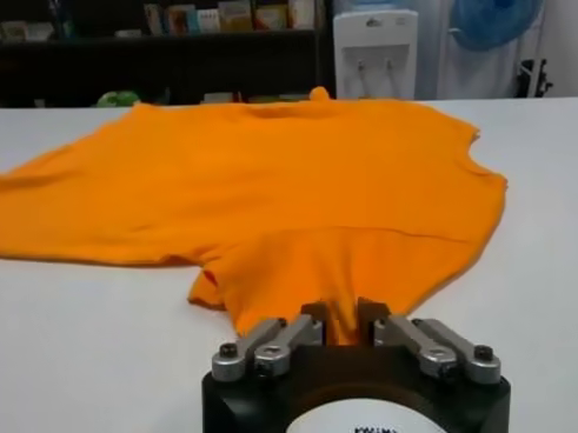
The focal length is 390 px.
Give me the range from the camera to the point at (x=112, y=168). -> roughly 47.7 cm
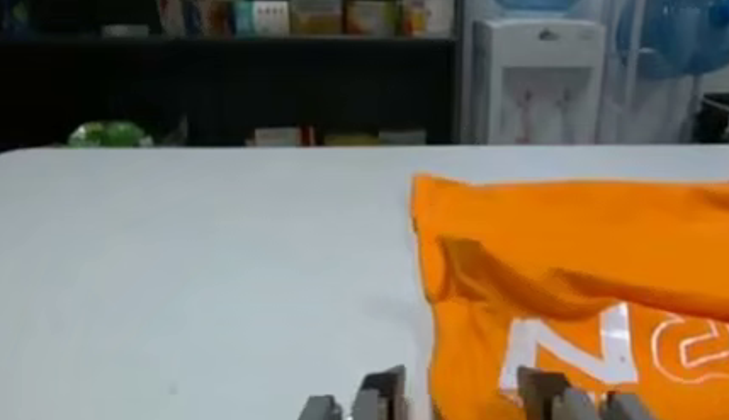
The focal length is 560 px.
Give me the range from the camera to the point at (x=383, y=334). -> roughly 28.2 cm
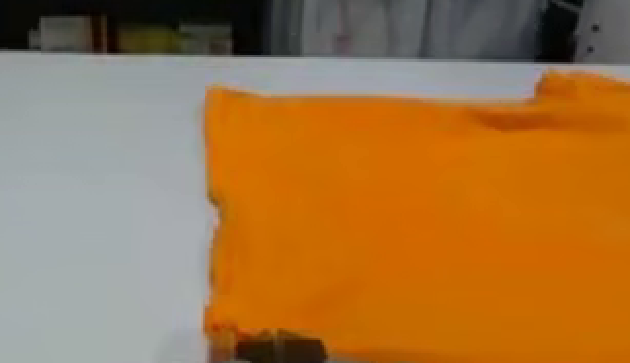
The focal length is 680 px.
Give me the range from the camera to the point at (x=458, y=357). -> roughly 30.9 cm
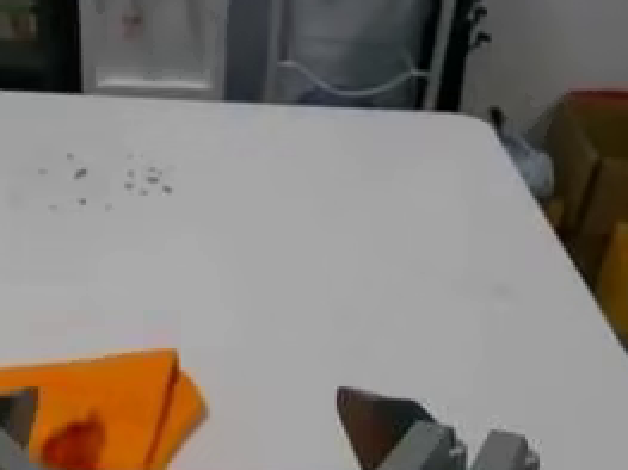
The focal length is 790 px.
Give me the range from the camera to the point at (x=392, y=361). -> roughly 44.2 cm
